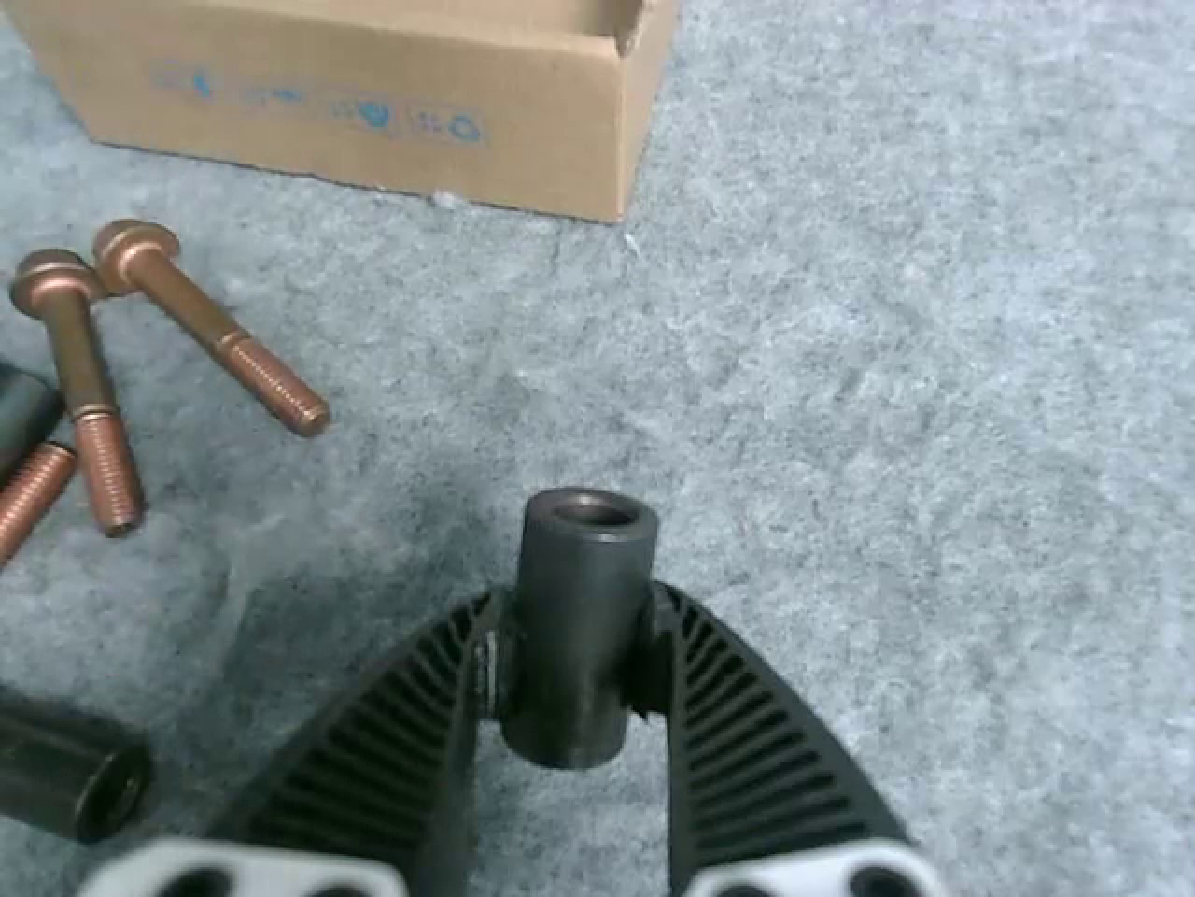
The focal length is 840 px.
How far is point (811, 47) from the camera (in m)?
0.25
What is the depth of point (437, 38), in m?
0.18
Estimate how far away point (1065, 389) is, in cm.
19.6
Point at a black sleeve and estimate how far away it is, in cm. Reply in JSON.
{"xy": [581, 598], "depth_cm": 11.4}
